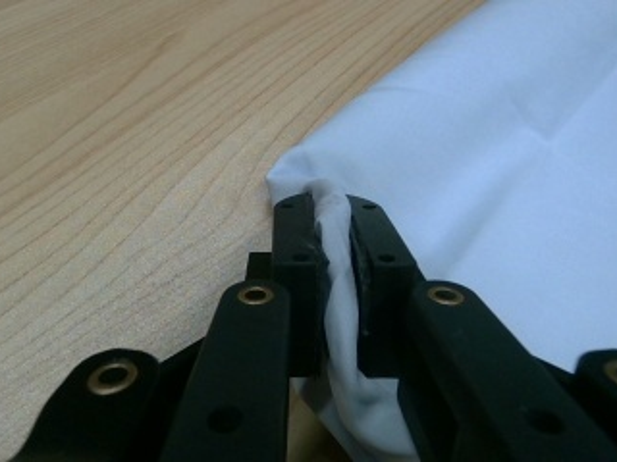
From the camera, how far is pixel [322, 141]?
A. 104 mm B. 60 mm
A. 104 mm
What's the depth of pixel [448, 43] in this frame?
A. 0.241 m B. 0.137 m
B. 0.137 m
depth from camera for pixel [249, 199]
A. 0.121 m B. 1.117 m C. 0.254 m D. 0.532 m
A. 0.121 m
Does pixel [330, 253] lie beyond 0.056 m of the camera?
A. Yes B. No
A. Yes
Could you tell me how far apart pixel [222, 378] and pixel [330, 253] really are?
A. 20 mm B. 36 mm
B. 36 mm
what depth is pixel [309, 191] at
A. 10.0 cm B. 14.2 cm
A. 10.0 cm
